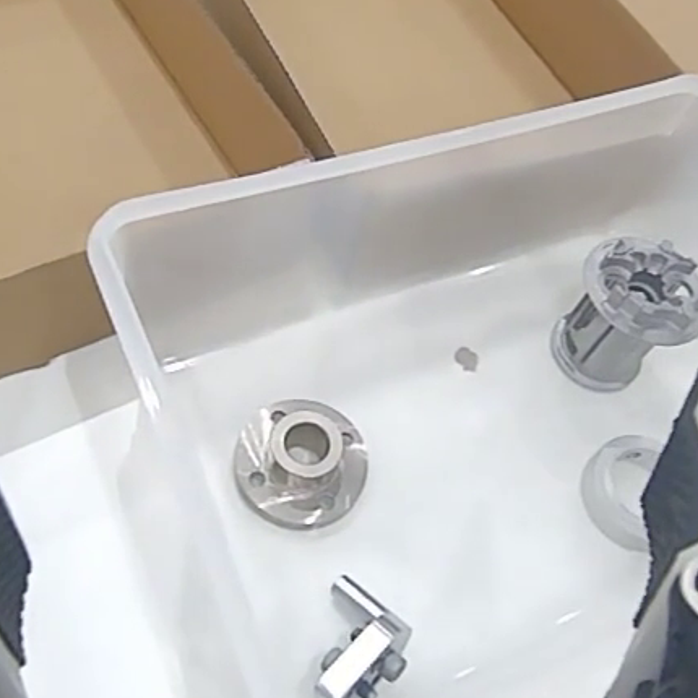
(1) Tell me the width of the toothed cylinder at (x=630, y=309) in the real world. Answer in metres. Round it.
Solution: 0.05 metres
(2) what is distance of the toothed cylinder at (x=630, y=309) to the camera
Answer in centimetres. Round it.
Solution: 34 centimetres
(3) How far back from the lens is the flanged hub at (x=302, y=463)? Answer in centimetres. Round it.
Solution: 33 centimetres
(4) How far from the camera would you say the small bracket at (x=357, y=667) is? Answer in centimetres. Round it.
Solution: 28 centimetres
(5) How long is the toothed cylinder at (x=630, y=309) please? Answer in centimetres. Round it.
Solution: 8 centimetres
